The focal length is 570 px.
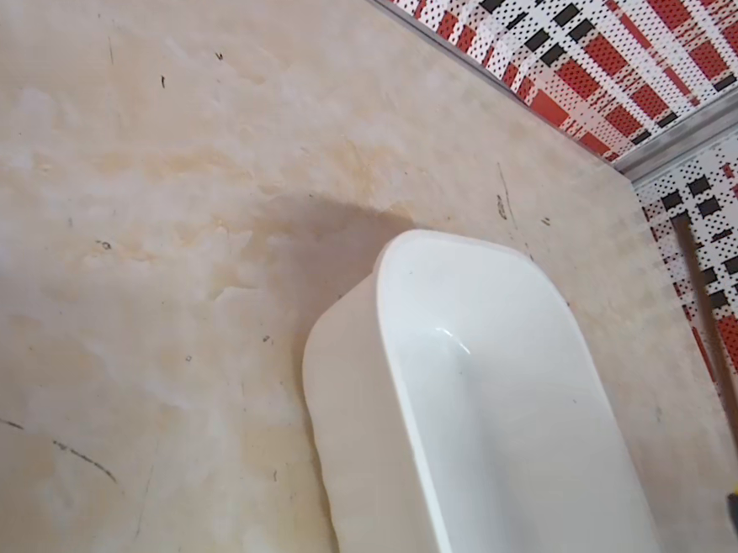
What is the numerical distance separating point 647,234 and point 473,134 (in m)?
0.36

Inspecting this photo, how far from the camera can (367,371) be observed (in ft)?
0.69

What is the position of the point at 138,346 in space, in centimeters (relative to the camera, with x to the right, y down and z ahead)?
(-8.7, 2.5, 20.2)

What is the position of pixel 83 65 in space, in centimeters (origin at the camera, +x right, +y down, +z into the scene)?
(-12.5, -8.6, 23.8)

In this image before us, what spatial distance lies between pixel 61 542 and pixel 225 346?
0.09m

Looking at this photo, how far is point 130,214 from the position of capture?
0.735ft

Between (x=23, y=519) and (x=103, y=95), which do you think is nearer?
(x=23, y=519)

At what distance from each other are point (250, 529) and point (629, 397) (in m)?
0.40

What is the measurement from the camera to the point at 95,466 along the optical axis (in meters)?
0.17

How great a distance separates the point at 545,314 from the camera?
0.32 metres

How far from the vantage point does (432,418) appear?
305 mm

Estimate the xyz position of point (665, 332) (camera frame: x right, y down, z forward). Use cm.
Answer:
(31.3, 5.9, 65.1)

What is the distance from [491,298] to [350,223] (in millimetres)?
87

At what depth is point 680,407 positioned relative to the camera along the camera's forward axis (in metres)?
0.59

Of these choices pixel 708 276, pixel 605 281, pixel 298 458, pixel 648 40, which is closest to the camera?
pixel 298 458

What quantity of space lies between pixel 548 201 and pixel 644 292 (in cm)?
17.9

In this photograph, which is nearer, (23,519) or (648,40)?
(23,519)

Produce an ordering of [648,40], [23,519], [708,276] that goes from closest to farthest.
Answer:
[23,519], [648,40], [708,276]

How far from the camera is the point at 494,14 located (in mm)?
603

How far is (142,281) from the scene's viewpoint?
21.5cm

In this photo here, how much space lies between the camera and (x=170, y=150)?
254mm

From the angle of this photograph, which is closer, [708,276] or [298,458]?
[298,458]

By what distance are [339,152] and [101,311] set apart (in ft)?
0.63
